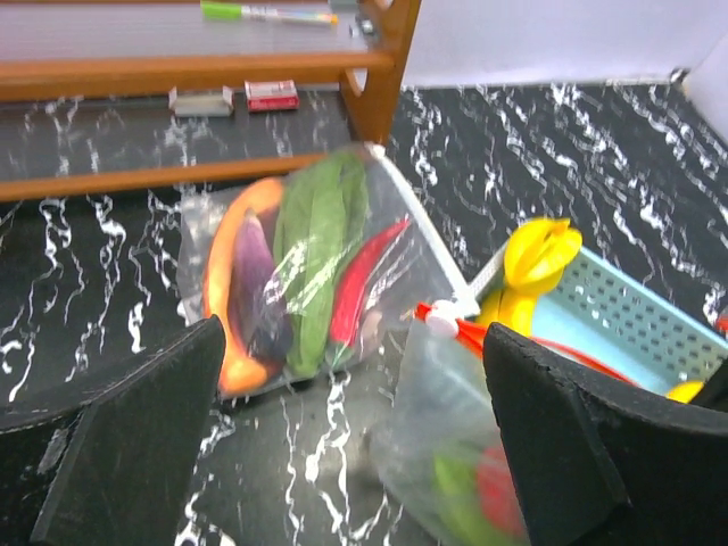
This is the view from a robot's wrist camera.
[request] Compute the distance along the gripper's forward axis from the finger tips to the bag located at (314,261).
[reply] 20.5 centimetres.
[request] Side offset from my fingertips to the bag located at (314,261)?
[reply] Left 3.9 centimetres.
